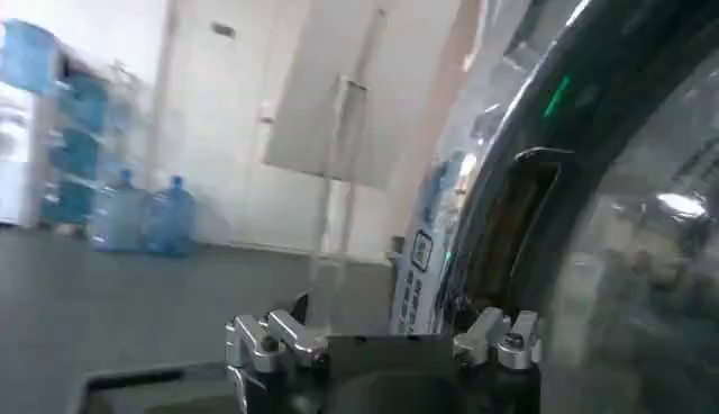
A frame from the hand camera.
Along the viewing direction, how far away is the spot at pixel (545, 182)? 20 cm.
